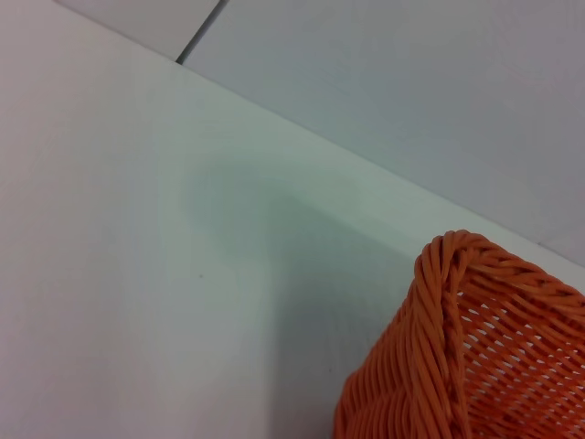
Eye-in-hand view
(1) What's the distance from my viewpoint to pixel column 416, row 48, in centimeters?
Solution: It's about 36 centimeters away.
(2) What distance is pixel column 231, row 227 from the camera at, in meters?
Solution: Looks like 0.31 meters.
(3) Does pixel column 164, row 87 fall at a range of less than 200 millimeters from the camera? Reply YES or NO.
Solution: NO
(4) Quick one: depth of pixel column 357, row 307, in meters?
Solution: That's 0.34 meters.
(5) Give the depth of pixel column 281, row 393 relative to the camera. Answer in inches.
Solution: Its depth is about 11 inches.
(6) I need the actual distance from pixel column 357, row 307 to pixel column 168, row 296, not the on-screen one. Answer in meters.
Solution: About 0.13 meters, straight-line.
